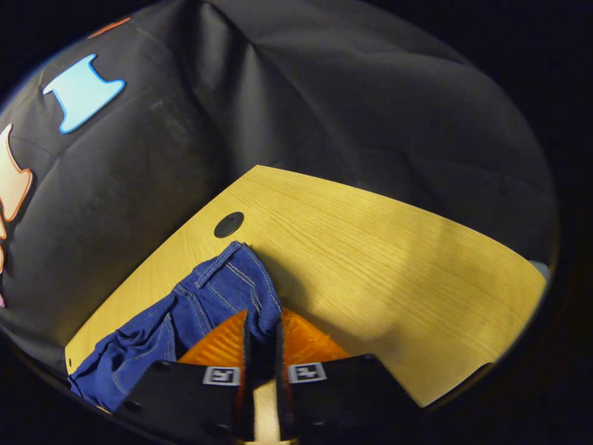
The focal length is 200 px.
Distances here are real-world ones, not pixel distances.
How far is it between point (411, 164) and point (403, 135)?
0.310 ft

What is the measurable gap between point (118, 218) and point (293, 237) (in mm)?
353

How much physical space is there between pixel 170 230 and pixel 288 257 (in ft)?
1.050

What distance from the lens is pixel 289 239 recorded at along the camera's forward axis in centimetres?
21.2

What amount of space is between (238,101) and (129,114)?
10.24 inches

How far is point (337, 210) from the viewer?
214 mm

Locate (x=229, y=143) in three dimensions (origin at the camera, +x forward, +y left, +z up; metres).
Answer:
(0.406, 0.148, 0.212)

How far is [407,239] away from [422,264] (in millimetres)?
30

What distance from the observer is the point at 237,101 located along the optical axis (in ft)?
1.248

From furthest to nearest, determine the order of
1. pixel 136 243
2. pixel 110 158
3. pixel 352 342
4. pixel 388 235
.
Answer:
pixel 136 243
pixel 110 158
pixel 388 235
pixel 352 342

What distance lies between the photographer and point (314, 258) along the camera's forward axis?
0.593 ft

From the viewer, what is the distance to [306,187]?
0.274 meters

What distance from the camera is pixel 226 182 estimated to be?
43.5 centimetres

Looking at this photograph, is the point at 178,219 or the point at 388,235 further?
the point at 178,219

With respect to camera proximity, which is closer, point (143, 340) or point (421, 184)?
point (143, 340)

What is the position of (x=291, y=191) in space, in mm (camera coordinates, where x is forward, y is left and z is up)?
(281, 7, 50)

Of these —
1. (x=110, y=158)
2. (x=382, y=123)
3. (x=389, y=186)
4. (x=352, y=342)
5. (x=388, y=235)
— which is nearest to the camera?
(x=352, y=342)

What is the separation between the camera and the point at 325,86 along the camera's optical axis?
0.404 m

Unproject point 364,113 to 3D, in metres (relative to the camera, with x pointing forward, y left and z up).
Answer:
(0.420, -0.192, 0.318)

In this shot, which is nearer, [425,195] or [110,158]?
[110,158]

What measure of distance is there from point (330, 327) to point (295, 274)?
2.62 inches

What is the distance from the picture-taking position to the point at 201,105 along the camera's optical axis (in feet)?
1.065

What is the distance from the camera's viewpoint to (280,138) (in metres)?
0.478
